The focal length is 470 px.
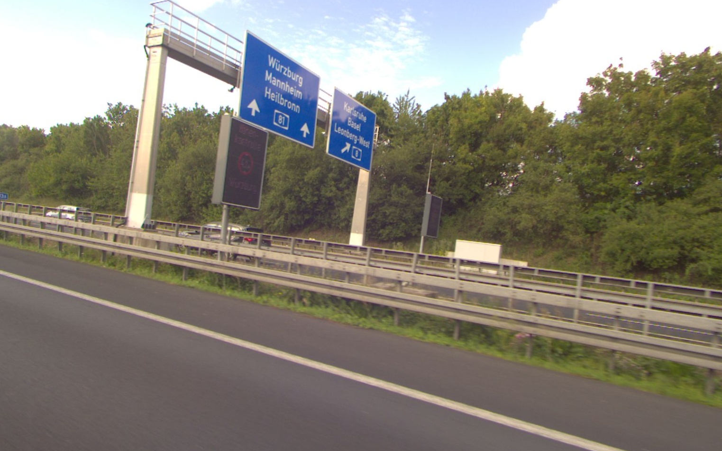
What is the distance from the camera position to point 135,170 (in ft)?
53.7

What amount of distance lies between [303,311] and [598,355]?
6174mm

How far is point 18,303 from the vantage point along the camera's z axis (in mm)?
6935

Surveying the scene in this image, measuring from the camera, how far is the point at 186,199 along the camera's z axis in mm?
42687

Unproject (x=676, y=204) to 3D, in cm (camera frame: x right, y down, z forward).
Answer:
(1702, -107, 2636)

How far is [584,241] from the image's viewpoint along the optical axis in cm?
2818

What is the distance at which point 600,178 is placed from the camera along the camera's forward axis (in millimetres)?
29293

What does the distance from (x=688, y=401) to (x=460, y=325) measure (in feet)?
12.3

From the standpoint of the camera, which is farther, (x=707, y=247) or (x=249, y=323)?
(x=707, y=247)

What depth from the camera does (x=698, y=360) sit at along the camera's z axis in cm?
729

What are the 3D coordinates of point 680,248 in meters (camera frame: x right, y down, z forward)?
(16.43, 1.18, 25.05)

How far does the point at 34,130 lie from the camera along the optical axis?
69.9 m

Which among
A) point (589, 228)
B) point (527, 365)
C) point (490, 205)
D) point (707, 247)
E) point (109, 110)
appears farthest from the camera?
point (109, 110)

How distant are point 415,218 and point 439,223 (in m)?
4.43

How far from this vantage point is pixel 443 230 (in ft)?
110

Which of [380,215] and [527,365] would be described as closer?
[527,365]

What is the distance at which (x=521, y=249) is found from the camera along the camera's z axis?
2992cm

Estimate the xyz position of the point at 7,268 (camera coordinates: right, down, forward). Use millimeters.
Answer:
(-8447, 981, 10691)

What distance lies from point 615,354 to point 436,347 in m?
2.99

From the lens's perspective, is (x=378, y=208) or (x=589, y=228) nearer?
(x=589, y=228)

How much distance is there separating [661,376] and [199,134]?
47.1 m

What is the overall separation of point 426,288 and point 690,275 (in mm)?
20221

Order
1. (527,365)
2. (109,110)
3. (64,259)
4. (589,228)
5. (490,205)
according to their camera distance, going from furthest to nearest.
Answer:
(109,110) > (490,205) > (589,228) > (64,259) > (527,365)
